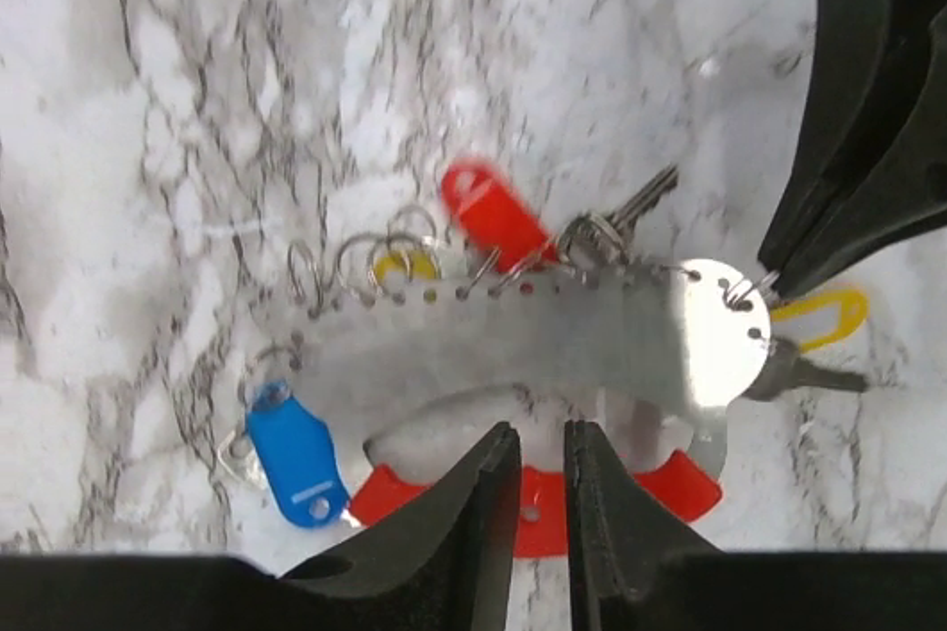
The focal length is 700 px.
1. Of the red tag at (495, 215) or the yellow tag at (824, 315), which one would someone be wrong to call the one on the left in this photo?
the yellow tag
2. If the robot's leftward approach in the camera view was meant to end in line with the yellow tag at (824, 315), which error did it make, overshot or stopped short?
overshot
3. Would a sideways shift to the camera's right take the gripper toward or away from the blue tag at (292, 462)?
away from
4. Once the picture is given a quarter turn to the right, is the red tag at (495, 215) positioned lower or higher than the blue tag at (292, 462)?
lower
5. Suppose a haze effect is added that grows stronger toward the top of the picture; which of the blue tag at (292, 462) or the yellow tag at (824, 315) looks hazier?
the yellow tag
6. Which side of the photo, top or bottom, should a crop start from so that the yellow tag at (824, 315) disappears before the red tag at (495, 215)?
bottom
